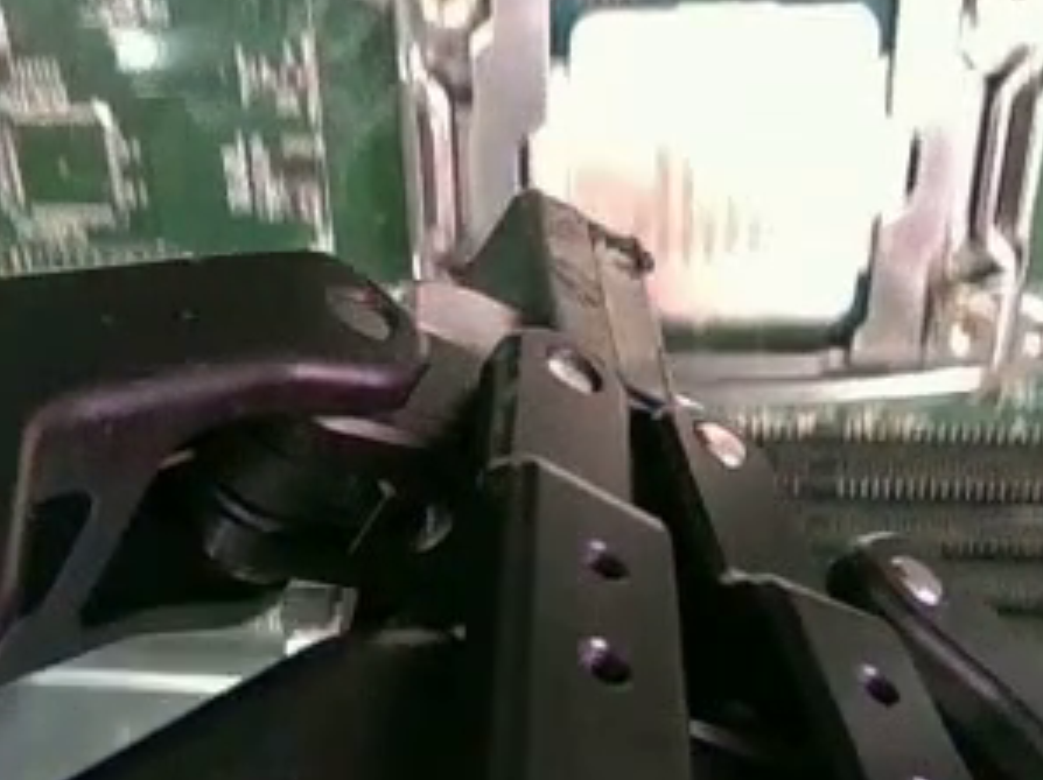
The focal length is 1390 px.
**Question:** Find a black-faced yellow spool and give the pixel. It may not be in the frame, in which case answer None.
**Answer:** None

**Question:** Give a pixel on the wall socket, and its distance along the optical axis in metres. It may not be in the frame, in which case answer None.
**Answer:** None

